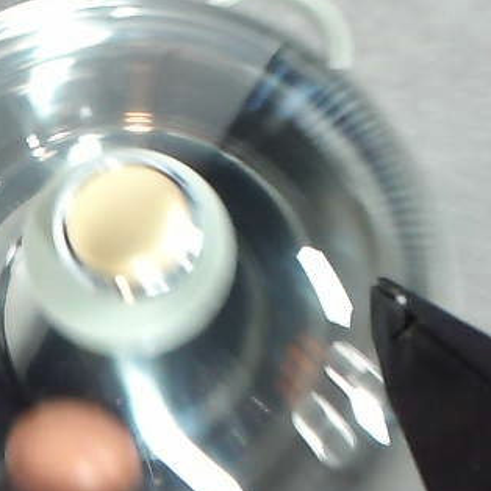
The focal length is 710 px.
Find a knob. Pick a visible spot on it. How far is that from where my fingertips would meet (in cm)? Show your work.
Where the fingertips would meet: pixel (178, 305), depth ≈ 13.3 cm
Knob: pixel (132, 252), depth ≈ 21.5 cm
Forward = object depth - fingertip depth = 21.5 - 13.3 = 8.2 cm
Right of the fingertips ≈ -1.4 cm
Down from the fingertips ≈ 0.1 cm
Distance = sqrt(forward^2 + right^2 + down^2) = sqrt(8.2^2 + (-1.4)^2 + 0.1^2) = 8.3 cm
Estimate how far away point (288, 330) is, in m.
0.344
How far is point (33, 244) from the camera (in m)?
0.231
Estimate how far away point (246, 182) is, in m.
0.355
